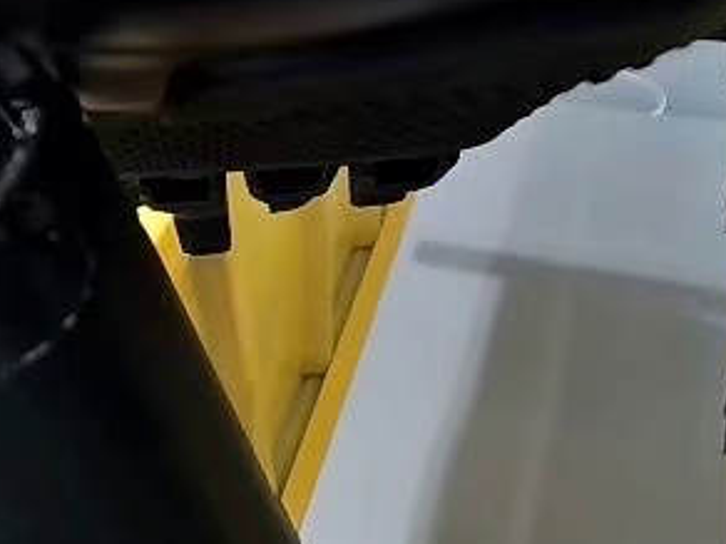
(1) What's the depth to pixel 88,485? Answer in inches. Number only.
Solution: 2.0
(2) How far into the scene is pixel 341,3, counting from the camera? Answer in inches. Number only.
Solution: 2.1
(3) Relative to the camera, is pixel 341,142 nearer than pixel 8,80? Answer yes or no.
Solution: No
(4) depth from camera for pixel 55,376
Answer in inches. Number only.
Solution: 1.9
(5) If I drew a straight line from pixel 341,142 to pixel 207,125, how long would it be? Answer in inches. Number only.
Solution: 0.5
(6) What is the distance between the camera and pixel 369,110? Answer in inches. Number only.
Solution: 2.7
